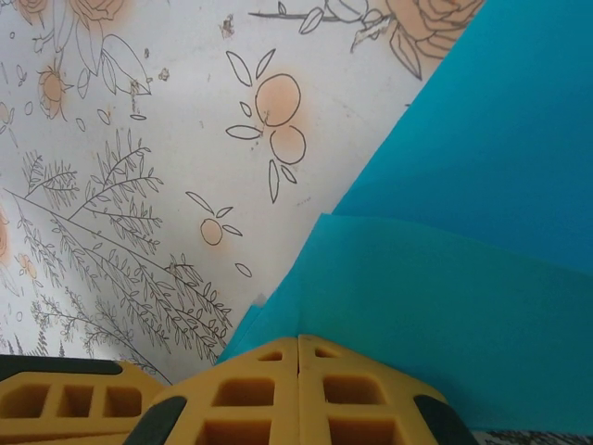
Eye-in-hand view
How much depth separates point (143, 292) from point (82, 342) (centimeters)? 4.1 centimeters.
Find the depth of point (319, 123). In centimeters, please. 7.7 centimeters.
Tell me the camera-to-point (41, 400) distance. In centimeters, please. 10.1 centimeters.
